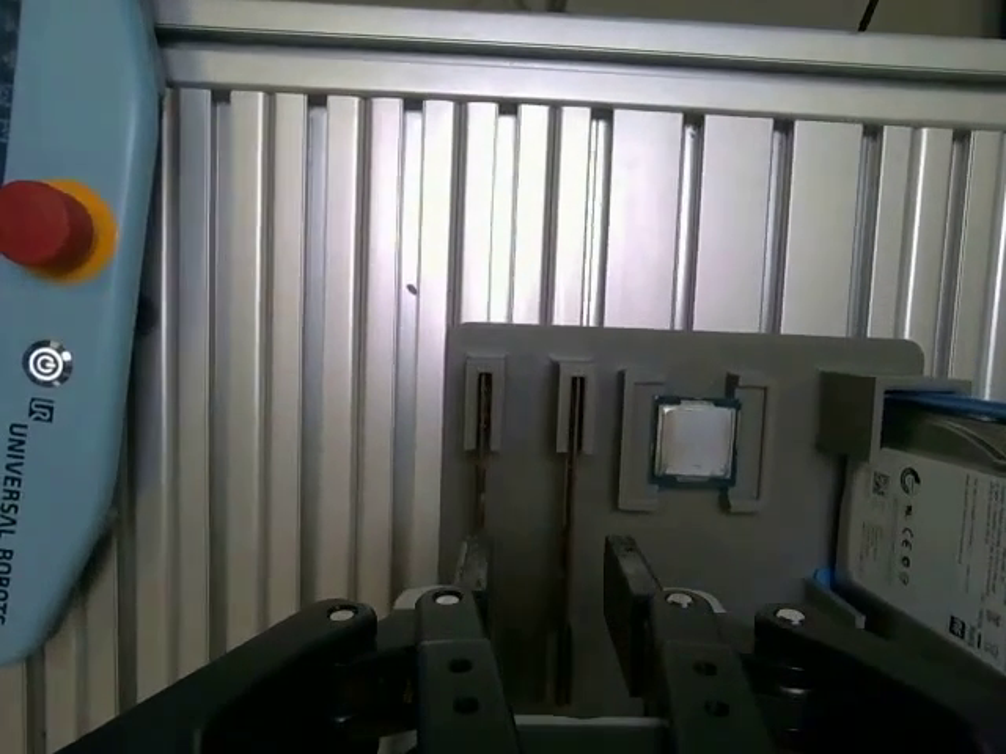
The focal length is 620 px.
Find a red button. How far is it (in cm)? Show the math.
Pixel: (47, 231)
Edges: (47, 184), (47, 267)
Size in the image = 267 - 184 = 83 px
Physical size ≈ 2.8 cm
Distance = focal length × physical size / size in the image = 620 × 2.8 / 83 = 20.9 cm
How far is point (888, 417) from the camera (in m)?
0.236
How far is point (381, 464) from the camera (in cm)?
26.9
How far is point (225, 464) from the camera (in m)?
0.267
